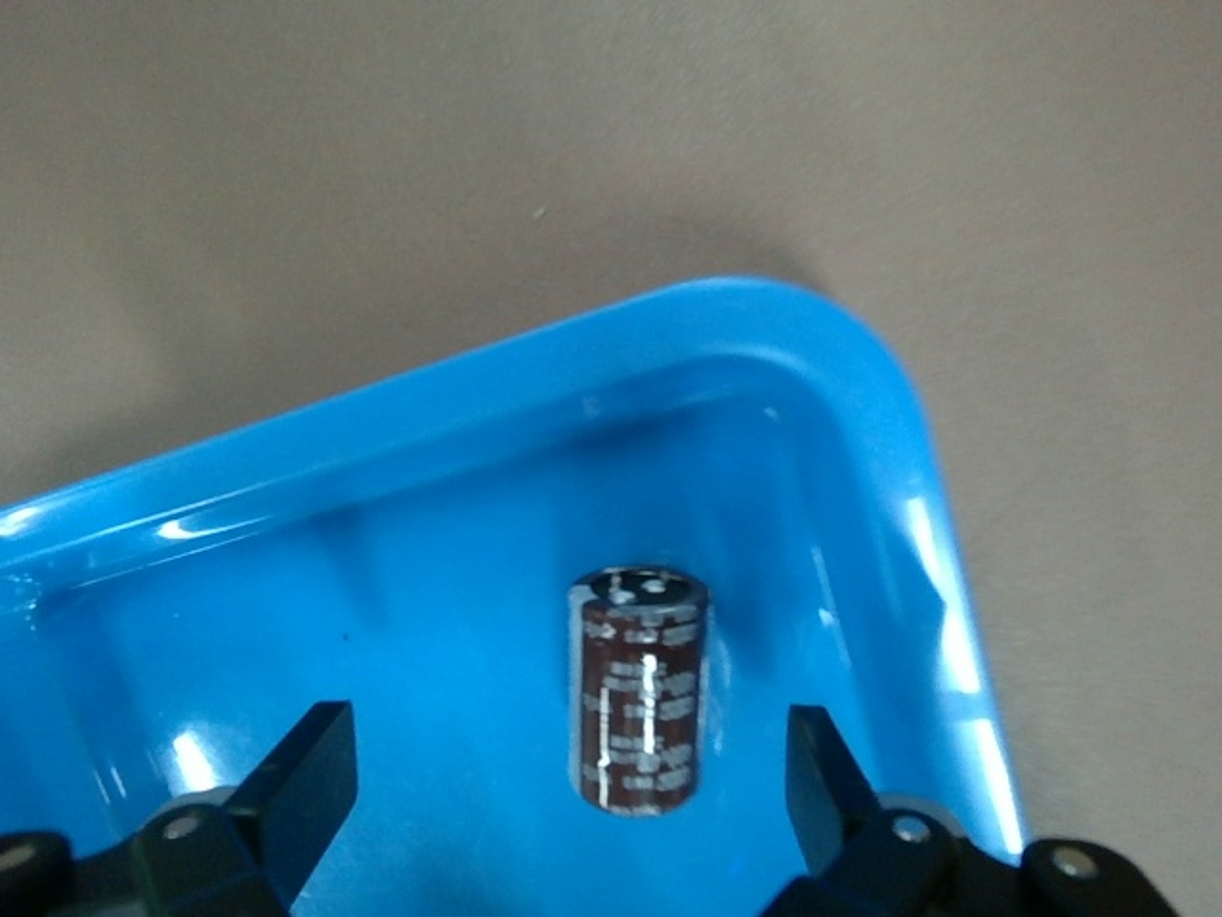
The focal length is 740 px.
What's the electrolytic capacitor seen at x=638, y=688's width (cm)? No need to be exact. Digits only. 3
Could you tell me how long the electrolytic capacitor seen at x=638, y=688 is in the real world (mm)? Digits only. 52
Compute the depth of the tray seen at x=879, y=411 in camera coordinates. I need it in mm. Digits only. 129
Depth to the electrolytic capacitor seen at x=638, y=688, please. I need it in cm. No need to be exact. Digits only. 15
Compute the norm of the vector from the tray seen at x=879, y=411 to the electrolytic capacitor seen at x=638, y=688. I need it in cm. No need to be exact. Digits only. 7
